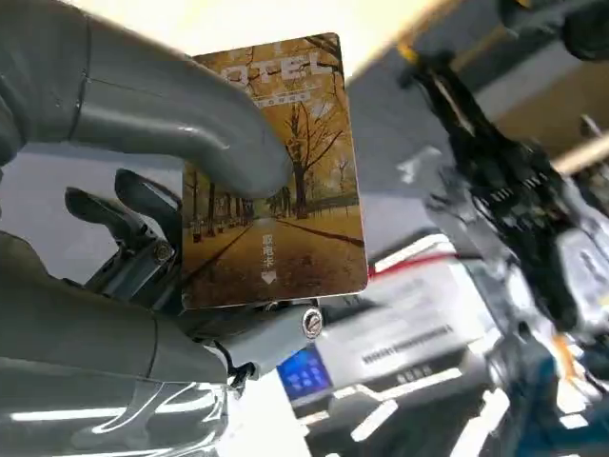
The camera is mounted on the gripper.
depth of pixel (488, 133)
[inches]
80.4in
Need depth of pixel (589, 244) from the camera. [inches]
69.5in
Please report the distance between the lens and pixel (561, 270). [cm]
171.7cm
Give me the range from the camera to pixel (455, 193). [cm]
188.3cm
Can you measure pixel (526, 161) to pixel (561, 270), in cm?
55.9cm
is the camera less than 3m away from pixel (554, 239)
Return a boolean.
true
